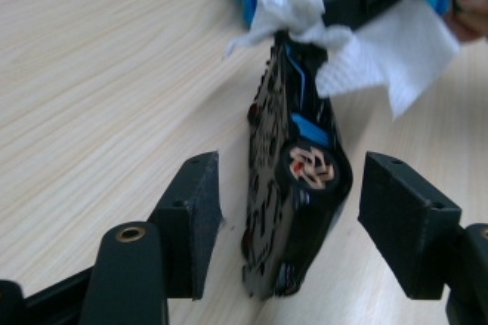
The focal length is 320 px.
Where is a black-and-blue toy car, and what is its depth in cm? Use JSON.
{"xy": [293, 192], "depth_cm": 8.3}
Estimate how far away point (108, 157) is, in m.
0.181
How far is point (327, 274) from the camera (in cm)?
15.4
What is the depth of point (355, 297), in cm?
14.8
